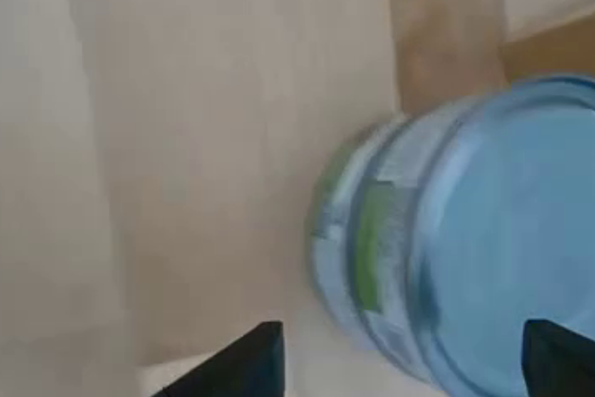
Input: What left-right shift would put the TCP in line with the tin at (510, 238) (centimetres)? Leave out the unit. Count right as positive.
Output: +3.0
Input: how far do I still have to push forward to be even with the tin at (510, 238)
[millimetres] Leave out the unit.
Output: 37
